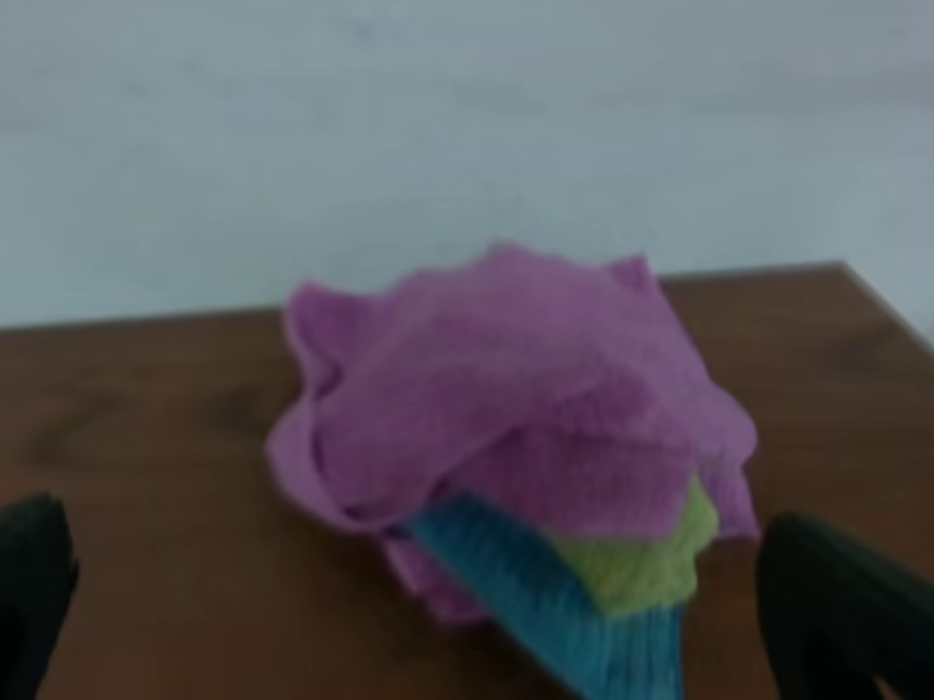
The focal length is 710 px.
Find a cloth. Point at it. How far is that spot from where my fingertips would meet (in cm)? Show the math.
Where the fingertips would meet: pixel (408, 563), depth ≈ 9.5 cm
Cloth: pixel (639, 576), depth ≈ 27.7 cm
Ahead = object depth - fingertip depth = 27.7 - 9.5 = 18.2 cm
Right of the fingertips ≈ 9.0 cm
Down from the fingertips ≈ 7.2 cm
Distance = sqrt(ahead^2 + right^2 + down^2) = sqrt(18.2^2 + 9.0^2 + 7.2^2) = 21.5 cm
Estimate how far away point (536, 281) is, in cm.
36.2
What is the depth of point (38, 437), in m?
0.364
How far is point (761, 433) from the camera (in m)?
0.404
